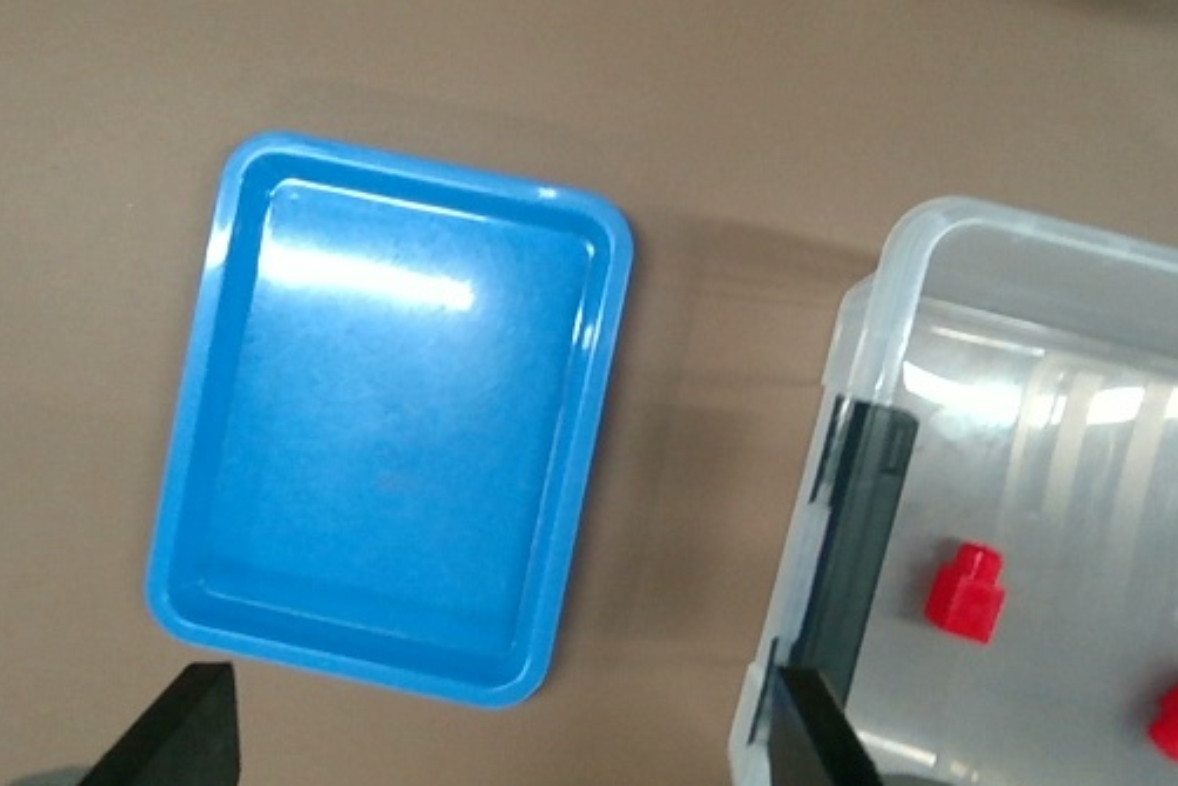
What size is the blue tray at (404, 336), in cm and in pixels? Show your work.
Physical size: about 33.2 cm
Opposite edges: (336, 671), (437, 165)
Apparent size = sqrt((437 - 336)^2 + (671 - 165)^2) = 516 px
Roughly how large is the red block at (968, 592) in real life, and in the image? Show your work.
Physical size: about 5.8 cm
Opposite edges: (955, 634), (984, 545)
Apparent size = sqrt((984 - 955)^2 + (634 - 545)^2) = 94 px
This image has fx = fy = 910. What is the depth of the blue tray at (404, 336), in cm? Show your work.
Depth = focal length * physical size / apparent size = 910 * 33.2 / 516 = 58.6 cm
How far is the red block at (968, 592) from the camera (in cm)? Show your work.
Depth = focal length * physical size / apparent size = 910 * 5.8 / 94 = 56.1 cm
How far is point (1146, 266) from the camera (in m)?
0.418
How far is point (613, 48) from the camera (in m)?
0.591
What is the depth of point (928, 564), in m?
0.593
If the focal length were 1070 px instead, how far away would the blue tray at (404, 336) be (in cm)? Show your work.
Depth = focal length * physical size / apparent size = 1070 * 33.2 / 516 = 68.8 cm
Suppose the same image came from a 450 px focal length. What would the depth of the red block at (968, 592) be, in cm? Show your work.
Depth = focal length * physical size / apparent size = 450 * 5.8 / 94 = 27.8 cm
